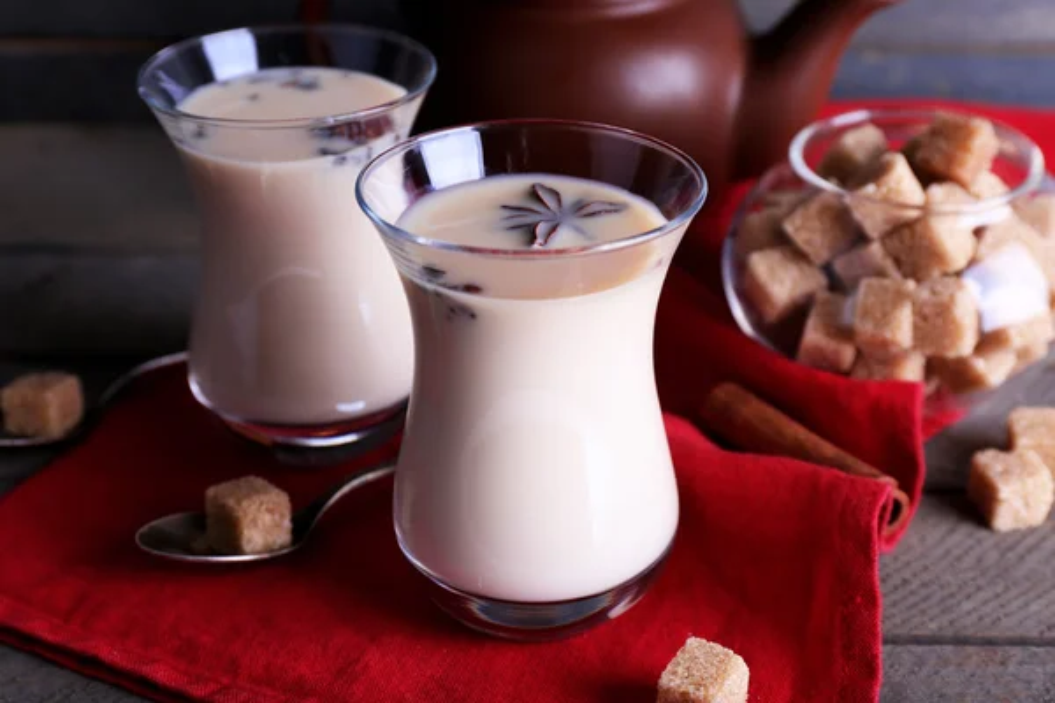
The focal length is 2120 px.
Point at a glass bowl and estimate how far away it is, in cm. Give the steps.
Position in the image: (971, 215)
Edge pixels: (721, 253), (1052, 190)
Size in pixels = √((1052 − 721)² + (253 − 190)²) = 337 px
True size ≈ 8.3 cm
Depth = focal length × true size / size in pixels = 2120 × 8.3 / 337 = 52.2 cm
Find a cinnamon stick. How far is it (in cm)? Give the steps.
Position in the image: (786, 440)
Edge pixels: (705, 399), (908, 503)
Size in pixels = √((908 − 705)² + (503 − 399)²) = 228 px
True size ≈ 5.4 cm
Depth = focal length × true size / size in pixels = 2120 × 5.4 / 228 = 50.2 cm
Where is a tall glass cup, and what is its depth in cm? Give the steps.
Position in the image: (533, 382)
Edge pixels: (530, 122), (537, 635)
Size in pixels = √((537 − 530)² + (635 − 122)²) = 513 px
True size ≈ 10.4 cm
Depth = focal length × true size / size in pixels = 2120 × 10.4 / 513 = 43.0 cm
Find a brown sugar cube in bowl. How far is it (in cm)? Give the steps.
Position in the image: (931, 246)
Edge pixels: (887, 252), (976, 243)
Size in pixels = √((976 − 887)² + (252 − 243)²) = 89 px
True size ≈ 2.1 cm
Depth = focal length × true size / size in pixels = 2120 × 2.1 / 89 = 50.0 cm
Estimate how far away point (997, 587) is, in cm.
46.2
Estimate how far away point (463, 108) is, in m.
0.538
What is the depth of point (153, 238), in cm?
62.0
